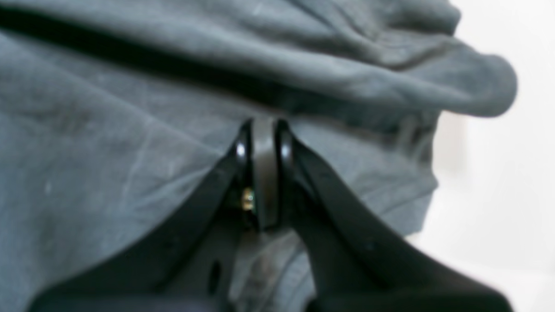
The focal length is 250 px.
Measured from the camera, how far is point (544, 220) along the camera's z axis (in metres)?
0.149

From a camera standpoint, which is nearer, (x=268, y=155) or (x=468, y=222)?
(x=268, y=155)

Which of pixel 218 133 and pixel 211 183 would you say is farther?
pixel 218 133

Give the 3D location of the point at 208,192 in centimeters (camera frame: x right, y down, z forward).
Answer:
(-2.0, 1.1, 7.5)

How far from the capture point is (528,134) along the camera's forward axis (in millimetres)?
146

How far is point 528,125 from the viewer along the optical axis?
0.480 ft

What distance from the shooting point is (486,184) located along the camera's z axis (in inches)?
5.62

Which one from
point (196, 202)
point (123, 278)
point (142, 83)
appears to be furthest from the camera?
point (142, 83)

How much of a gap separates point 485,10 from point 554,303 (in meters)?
0.179

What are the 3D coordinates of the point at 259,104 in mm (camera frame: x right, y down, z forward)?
(-9, -25, 124)

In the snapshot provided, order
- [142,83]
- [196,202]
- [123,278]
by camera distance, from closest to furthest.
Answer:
[123,278] → [196,202] → [142,83]

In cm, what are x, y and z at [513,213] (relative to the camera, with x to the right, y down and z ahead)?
(13.6, 3.3, 14.6)

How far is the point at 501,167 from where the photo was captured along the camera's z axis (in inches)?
5.67

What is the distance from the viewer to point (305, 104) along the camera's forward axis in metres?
0.126

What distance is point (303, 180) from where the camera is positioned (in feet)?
0.281

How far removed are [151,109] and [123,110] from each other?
0.038 feet

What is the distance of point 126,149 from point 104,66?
3.9 cm

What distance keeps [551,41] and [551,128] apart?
0.051 m

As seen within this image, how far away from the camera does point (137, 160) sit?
0.112 meters

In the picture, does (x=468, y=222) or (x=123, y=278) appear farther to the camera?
(x=468, y=222)

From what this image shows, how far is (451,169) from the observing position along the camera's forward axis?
138 mm

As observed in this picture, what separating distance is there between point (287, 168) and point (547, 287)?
0.608 ft

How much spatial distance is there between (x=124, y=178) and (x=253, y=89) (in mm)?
71
